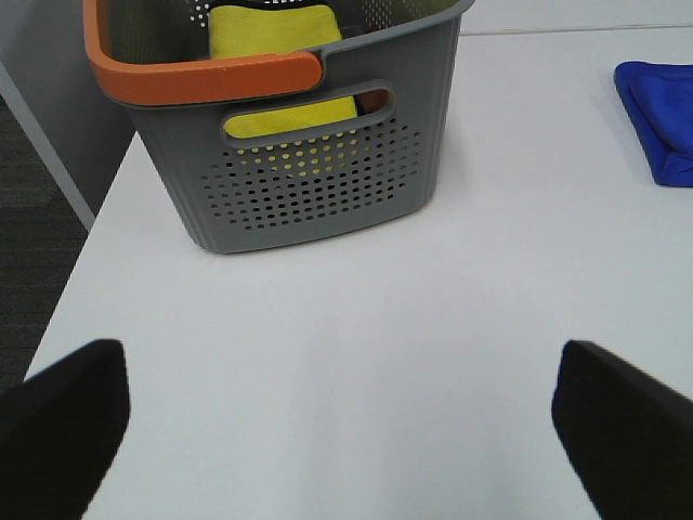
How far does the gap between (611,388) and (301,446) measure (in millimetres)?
284

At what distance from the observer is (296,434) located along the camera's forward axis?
357mm

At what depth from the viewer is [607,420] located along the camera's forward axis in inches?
3.97

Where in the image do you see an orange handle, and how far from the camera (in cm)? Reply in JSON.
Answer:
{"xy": [206, 77], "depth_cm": 30.9}

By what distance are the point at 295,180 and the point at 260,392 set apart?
0.506ft

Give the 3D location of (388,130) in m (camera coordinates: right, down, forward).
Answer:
(0.031, -0.075, 0.380)

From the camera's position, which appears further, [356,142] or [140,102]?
[356,142]

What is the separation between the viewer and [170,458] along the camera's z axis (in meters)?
0.356

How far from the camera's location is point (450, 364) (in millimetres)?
376

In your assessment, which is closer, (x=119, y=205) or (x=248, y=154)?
(x=248, y=154)

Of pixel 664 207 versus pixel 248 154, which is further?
pixel 664 207

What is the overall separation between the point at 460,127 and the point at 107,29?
32.5cm

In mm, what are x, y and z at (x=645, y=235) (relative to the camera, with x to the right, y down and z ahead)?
(239, -1, 428)

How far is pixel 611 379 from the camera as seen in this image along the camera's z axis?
0.328 ft

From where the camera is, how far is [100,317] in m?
0.432

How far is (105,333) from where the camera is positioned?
1.351 ft

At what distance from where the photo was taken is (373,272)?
17.03 inches

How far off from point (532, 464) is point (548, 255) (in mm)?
164
